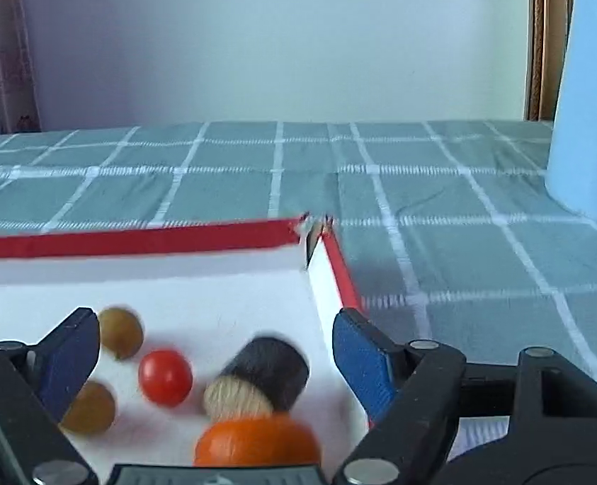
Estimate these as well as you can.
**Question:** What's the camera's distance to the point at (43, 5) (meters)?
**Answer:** Approx. 1.149 meters

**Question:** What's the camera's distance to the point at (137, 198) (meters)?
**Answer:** Approx. 0.446 meters

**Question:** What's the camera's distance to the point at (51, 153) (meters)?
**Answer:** Approx. 0.560 meters

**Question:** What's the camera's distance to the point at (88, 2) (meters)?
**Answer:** Approx. 1.123 meters

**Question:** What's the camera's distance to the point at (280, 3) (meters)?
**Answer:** Approx. 1.033 meters

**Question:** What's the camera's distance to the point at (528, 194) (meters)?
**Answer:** Approx. 0.446 meters

